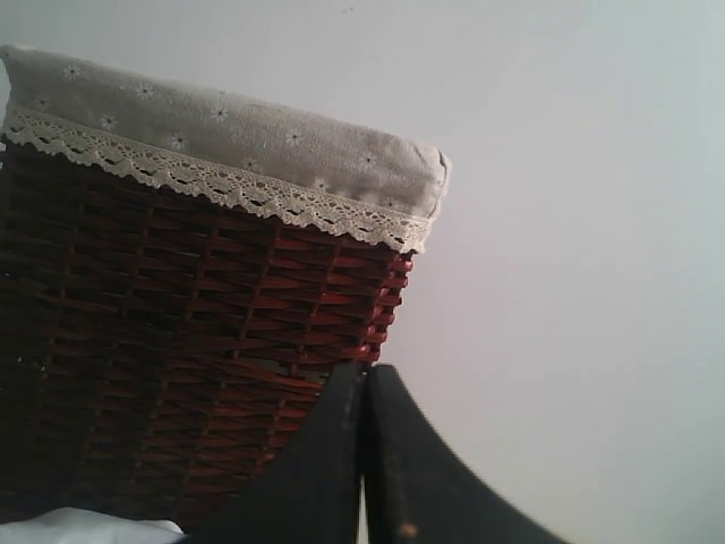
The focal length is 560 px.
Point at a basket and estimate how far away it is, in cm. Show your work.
Pixel: (171, 341)
Edge pixels: (215, 506), (225, 94)
Apparent size = √((225 − 215)² + (506 − 94)²) = 412 px
Real size ≈ 29.5 cm
Distance = focal length × real size ÷ apparent size = 560 × 29.5 ÷ 412 = 40.1 cm
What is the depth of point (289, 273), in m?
0.38
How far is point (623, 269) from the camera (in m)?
0.65
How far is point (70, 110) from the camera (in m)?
0.38
